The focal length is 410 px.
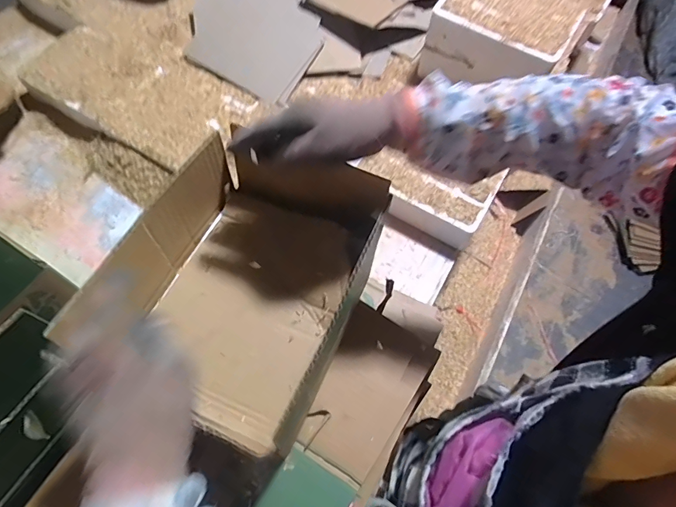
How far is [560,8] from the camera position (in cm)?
79.6

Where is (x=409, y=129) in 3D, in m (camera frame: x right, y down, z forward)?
(0.058, -0.101, 0.336)

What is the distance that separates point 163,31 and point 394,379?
0.905 m

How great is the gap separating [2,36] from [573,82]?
1287 mm

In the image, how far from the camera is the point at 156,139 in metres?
0.767

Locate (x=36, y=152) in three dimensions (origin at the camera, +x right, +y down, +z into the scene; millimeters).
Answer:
(-611, -205, 835)

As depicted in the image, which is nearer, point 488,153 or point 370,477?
point 488,153

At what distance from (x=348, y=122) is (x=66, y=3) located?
3.345 feet

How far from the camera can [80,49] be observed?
2.892 ft

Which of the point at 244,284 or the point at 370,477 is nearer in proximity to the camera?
the point at 244,284

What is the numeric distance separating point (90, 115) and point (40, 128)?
15.5 centimetres

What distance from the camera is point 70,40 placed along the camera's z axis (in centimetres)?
90.4

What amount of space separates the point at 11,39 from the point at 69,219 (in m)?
0.590

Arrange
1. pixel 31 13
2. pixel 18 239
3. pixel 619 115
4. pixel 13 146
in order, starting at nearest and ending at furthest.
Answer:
pixel 619 115, pixel 18 239, pixel 13 146, pixel 31 13

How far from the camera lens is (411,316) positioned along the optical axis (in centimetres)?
58.8

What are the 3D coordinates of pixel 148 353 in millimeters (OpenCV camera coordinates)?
(-122, 65, 265)

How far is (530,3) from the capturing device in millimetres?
799

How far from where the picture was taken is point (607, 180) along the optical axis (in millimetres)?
336

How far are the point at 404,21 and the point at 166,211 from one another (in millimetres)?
738

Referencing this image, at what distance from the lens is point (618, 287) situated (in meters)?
1.714

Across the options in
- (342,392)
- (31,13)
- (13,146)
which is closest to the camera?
(342,392)

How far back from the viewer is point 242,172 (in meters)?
0.489
